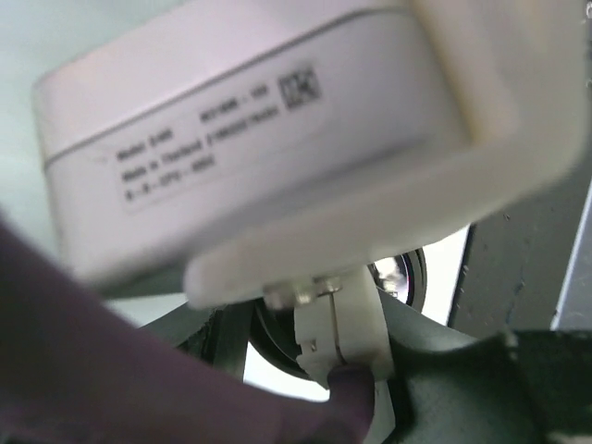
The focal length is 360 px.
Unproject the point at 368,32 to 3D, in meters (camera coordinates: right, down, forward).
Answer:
(0.008, -0.021, 0.039)

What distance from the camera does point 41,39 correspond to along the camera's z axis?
188 millimetres

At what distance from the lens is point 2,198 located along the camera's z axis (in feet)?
0.637

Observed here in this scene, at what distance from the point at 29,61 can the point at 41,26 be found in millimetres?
19

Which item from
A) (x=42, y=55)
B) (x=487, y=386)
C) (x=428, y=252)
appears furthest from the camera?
(x=428, y=252)

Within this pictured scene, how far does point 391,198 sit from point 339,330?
0.169ft

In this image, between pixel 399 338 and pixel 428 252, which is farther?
pixel 428 252

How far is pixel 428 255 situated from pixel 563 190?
5.64 inches

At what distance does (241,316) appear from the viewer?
11.8cm

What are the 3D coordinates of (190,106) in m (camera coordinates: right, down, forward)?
(-0.013, -0.014, 0.044)

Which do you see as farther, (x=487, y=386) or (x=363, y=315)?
(x=363, y=315)

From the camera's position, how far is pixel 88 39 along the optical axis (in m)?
0.194

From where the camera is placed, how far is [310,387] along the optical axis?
268mm

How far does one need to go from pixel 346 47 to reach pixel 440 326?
6.5cm

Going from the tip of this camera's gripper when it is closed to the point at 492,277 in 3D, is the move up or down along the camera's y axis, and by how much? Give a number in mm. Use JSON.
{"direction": "down", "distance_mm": 28}

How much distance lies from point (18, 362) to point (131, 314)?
0.688 ft

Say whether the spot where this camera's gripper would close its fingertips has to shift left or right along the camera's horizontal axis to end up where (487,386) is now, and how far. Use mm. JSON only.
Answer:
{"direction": "right", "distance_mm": 23}

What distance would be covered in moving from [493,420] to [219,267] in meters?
0.035

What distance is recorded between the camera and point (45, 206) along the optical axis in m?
0.201

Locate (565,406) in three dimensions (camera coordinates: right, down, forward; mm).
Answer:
(22, 15, 30)

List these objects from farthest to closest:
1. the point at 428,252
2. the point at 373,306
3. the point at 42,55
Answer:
the point at 428,252, the point at 42,55, the point at 373,306

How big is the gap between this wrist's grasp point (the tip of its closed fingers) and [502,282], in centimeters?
24.5

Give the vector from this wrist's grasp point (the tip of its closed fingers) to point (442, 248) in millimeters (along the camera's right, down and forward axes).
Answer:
(117, 1, 141)

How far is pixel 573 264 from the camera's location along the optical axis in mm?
335

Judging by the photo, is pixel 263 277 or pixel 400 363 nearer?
pixel 263 277

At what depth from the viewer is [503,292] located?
0.315 meters

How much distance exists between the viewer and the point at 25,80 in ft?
0.618
